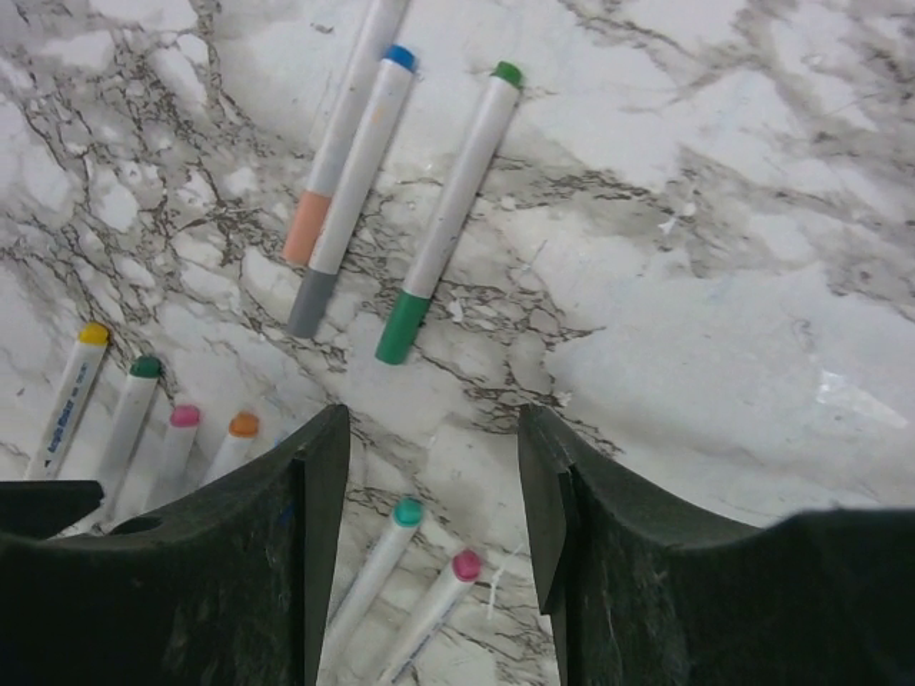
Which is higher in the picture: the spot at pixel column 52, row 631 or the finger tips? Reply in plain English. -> In the picture, the finger tips appear higher than the spot at pixel column 52, row 631.
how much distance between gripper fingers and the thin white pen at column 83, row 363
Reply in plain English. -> About 21.3 cm.
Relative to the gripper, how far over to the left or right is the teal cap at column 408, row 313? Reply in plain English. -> Estimate: 1.3 cm left.
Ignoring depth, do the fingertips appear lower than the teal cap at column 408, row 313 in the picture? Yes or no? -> Yes.
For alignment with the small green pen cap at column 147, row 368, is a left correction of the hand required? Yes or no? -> yes
